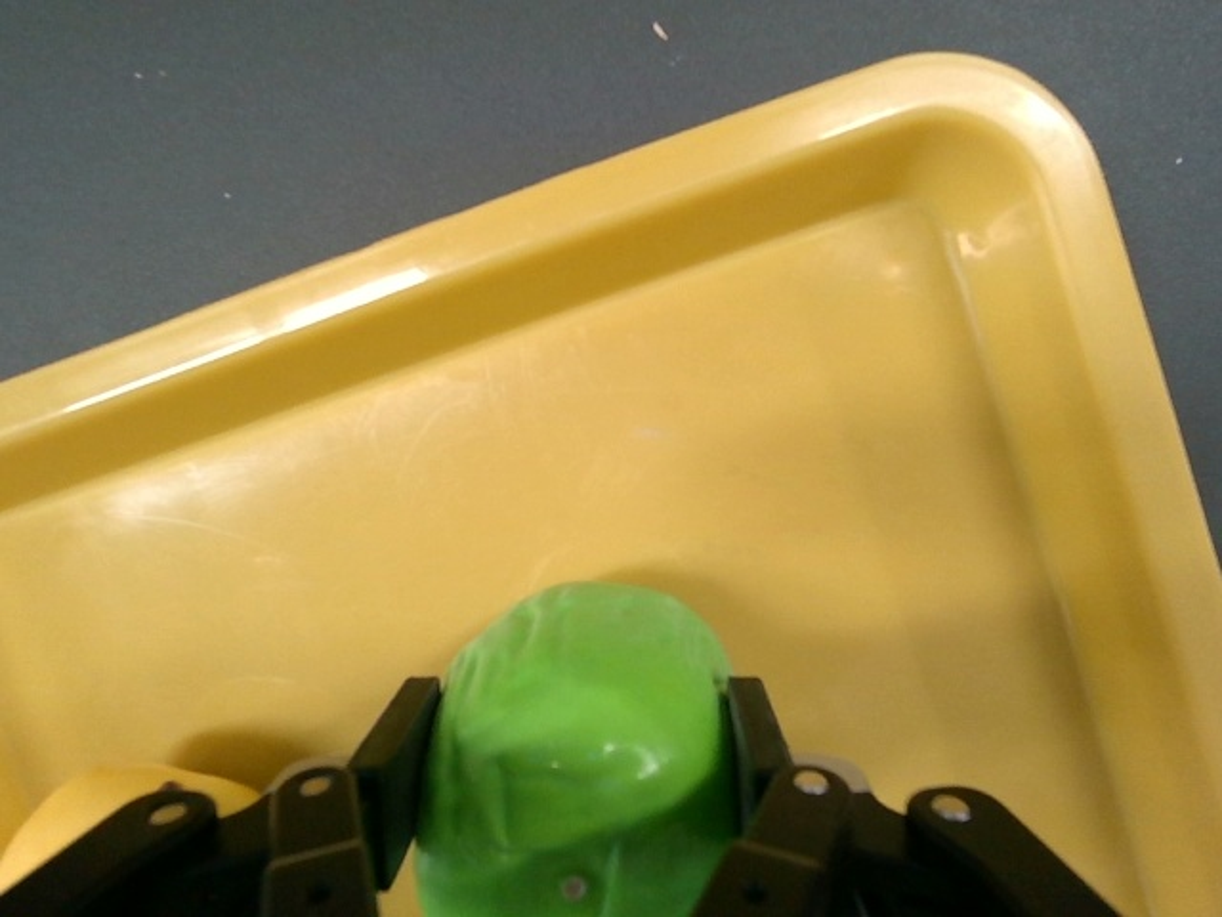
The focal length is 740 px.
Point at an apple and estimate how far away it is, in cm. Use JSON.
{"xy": [571, 755], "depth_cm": 11.4}
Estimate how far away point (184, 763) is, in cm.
20.5
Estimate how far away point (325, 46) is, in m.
0.187
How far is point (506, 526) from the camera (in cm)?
19.5
